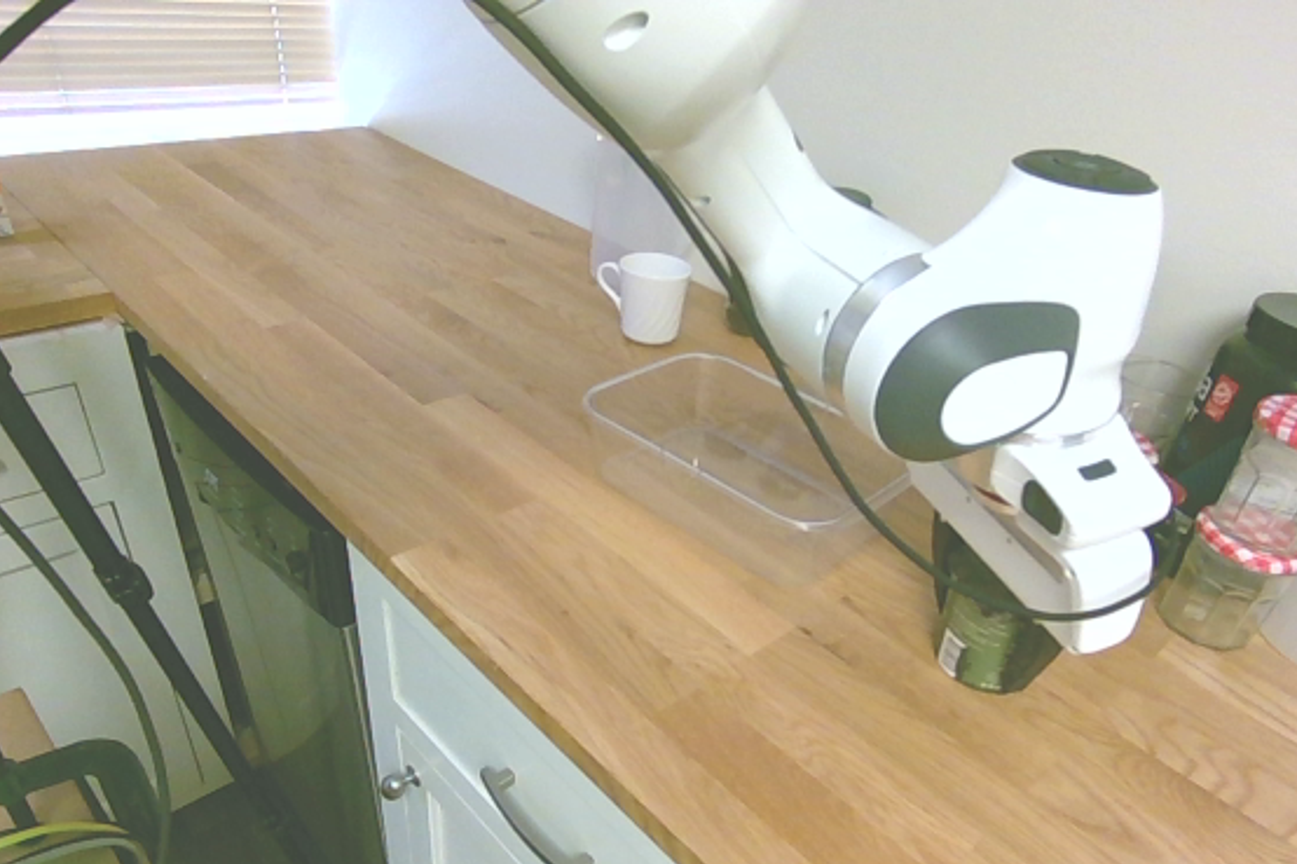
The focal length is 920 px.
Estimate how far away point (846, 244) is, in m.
0.467
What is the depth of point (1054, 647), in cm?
59.2
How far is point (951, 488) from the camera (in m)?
0.613
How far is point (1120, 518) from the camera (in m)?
0.479
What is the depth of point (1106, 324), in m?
0.447
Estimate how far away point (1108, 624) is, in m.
0.513
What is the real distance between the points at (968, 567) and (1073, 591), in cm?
15.7
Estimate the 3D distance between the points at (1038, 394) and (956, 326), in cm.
6.0
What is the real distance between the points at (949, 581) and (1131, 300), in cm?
26.9
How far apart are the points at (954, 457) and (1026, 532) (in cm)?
13.1
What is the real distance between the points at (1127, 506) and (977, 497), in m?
0.113
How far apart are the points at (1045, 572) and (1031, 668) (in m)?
0.097
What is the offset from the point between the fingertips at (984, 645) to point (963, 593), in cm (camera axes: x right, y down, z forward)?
-0.9, -3.7, 1.9
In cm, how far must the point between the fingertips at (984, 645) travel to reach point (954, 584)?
4.9
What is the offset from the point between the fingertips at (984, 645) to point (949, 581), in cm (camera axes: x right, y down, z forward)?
-2.4, -4.6, 0.4
